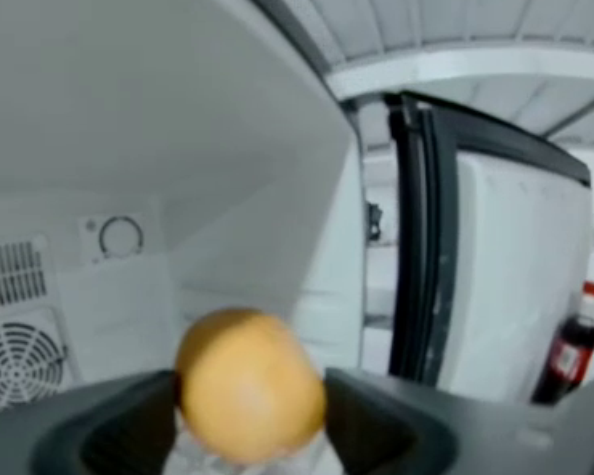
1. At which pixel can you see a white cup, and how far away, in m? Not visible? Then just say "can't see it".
can't see it
2. Where in the image do you see an orange, and how far from the camera (in m)? Not visible? Then just say "can't see it".
column 251, row 384, 0.08 m
